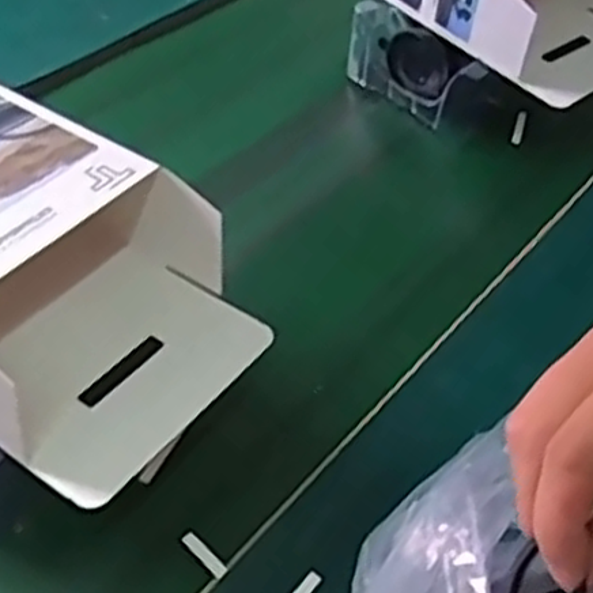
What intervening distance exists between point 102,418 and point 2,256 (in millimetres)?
91

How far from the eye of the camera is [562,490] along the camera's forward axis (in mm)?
267

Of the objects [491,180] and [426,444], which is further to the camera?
[491,180]

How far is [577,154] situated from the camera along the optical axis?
0.734 meters

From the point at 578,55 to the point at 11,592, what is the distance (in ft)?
1.826

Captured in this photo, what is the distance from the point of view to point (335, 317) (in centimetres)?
91.9

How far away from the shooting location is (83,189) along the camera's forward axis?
1.568 feet

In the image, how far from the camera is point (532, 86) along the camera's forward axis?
700 millimetres

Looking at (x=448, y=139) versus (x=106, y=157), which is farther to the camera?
(x=448, y=139)

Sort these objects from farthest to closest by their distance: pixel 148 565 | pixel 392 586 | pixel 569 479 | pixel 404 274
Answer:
1. pixel 404 274
2. pixel 148 565
3. pixel 392 586
4. pixel 569 479

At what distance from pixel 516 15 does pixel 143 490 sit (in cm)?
42.7

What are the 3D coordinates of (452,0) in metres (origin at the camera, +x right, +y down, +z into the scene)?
(0.122, -0.232, 0.721)

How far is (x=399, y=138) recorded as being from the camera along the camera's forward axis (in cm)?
79.6

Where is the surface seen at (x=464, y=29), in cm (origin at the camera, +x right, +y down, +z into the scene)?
(13.1, -20.9, 71.9)

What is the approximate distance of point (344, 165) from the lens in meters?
0.841

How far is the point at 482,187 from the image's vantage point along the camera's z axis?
78.5 cm

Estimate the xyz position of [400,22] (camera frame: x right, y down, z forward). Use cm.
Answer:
(8.8, -23.1, 77.8)

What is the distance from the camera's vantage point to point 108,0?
2.855 feet

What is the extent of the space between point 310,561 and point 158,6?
0.600m

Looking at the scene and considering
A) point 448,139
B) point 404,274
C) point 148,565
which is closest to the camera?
point 148,565

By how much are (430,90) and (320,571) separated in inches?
16.72

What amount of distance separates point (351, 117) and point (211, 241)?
35.7 cm
